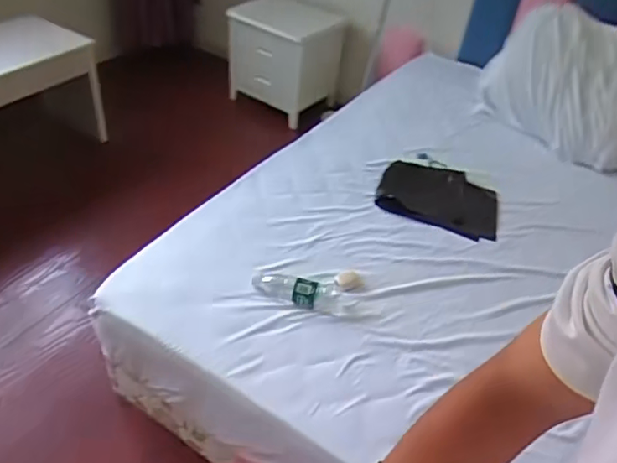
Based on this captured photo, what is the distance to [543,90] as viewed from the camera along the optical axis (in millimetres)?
2057

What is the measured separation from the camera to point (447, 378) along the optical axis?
1.168 m

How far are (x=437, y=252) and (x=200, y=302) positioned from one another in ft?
2.081

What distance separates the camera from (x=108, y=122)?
2.433m

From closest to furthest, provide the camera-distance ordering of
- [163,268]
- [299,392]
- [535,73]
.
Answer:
[299,392], [163,268], [535,73]

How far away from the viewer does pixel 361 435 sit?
3.473 ft

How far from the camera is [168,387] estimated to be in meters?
1.275

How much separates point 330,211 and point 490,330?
0.522 metres

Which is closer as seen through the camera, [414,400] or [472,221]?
[414,400]

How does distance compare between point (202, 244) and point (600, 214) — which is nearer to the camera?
point (202, 244)

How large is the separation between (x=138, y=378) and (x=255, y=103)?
138.1cm

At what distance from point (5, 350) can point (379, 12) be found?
2.040 m

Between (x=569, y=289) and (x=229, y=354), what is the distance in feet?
2.968

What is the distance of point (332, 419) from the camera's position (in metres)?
1.089

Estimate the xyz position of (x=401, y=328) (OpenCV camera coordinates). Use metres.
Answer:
(0.217, 0.225, 1.275)

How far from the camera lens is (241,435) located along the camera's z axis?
3.835ft

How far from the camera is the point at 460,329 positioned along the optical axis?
129.0 centimetres

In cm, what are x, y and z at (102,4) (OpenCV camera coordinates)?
(-77.8, -85.8, 207.3)

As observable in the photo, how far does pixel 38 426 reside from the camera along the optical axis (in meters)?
1.524

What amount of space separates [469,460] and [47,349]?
1.478 meters

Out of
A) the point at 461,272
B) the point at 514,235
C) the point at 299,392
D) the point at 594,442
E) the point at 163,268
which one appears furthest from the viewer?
the point at 514,235

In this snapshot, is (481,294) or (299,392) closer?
(299,392)

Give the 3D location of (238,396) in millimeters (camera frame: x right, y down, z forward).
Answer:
(-142, 334, 1111)
